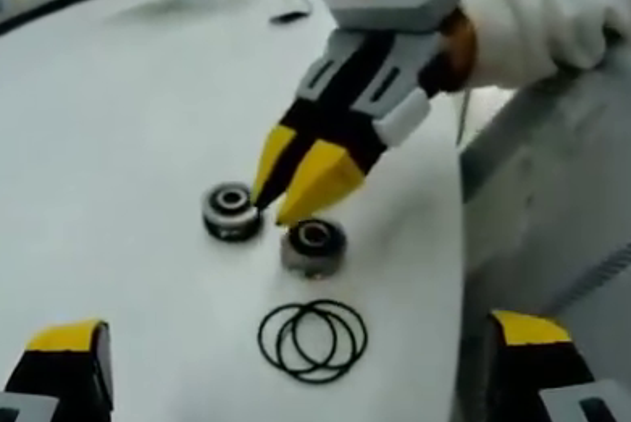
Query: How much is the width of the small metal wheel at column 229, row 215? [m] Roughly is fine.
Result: 0.04 m.
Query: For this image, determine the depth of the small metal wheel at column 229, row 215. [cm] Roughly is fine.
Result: 22 cm.
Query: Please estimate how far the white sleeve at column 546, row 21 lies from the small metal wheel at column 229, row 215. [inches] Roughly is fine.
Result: 11 in.
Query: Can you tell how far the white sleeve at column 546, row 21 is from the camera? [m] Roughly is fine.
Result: 0.20 m.
